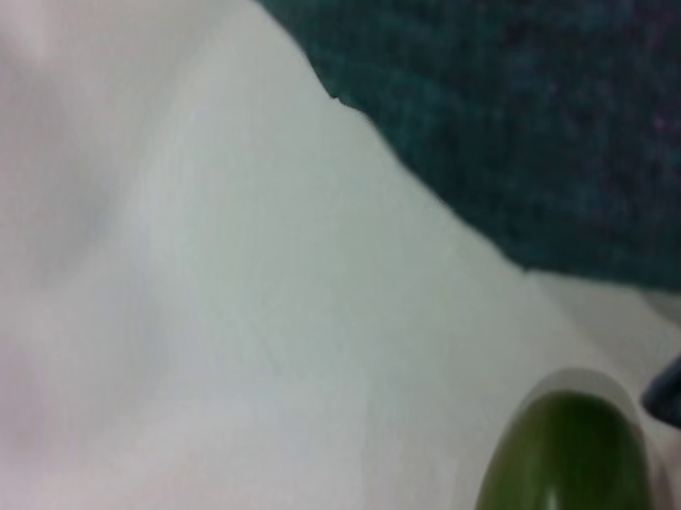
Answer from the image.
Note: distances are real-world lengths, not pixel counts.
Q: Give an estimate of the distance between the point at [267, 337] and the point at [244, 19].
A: 9.3 centimeters
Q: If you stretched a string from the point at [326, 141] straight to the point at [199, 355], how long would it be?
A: Best guess: 7.2 centimeters.
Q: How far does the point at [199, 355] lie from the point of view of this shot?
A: 21.8 centimeters or so.
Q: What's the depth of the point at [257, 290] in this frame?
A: Maybe 21.4 centimeters.
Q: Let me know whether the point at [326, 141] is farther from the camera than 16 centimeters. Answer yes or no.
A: yes
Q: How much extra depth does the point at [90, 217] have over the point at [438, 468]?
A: By about 4.4 centimeters.
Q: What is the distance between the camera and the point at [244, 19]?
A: 22.2 centimeters, roughly.
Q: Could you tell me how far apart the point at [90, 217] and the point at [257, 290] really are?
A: That's roughly 6.1 centimeters.
